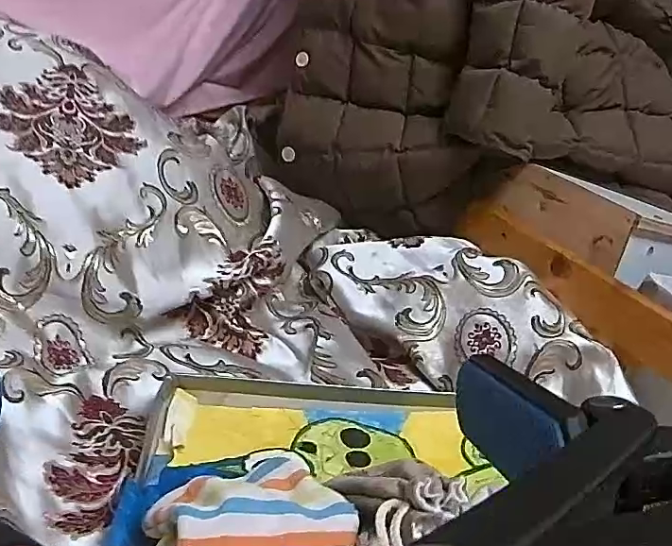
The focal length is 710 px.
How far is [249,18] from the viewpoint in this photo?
1.118 metres

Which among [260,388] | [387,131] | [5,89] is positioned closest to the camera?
[260,388]

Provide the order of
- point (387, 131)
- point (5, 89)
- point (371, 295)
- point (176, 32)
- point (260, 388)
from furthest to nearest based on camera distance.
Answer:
point (176, 32) > point (387, 131) > point (371, 295) > point (5, 89) > point (260, 388)

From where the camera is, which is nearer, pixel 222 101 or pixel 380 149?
pixel 380 149

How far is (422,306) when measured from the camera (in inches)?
29.95

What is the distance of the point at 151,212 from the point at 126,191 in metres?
0.034

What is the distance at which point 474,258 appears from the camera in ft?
2.549

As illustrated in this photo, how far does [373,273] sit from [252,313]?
15.2 cm

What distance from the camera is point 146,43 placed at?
1032 millimetres

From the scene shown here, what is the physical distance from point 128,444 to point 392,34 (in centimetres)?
62.5

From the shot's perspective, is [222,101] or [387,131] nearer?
[387,131]

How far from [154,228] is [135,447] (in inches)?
9.57

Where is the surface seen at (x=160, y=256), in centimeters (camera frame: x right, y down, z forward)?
(-17.1, -1.5, 67.7)

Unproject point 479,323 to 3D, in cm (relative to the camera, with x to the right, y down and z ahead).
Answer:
(15.0, 5.4, 72.9)

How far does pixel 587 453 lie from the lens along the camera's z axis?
87 mm

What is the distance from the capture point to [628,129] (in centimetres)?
88.5

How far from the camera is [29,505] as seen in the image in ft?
1.404

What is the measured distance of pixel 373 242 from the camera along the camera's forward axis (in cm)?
87.1

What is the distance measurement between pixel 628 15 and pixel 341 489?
0.798 m

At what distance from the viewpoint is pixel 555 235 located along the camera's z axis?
80.9 cm

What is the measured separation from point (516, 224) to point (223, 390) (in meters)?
0.430

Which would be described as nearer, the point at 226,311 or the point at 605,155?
the point at 226,311

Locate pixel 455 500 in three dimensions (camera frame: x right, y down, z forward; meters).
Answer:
(0.075, 0.138, 0.411)
